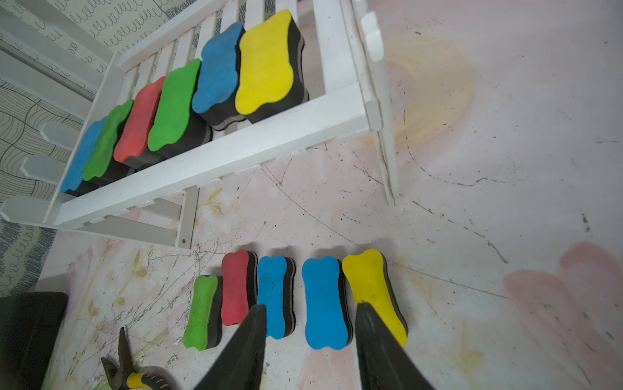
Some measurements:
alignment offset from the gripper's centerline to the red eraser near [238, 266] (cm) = 8 left, 9 down
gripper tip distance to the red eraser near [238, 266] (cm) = 18
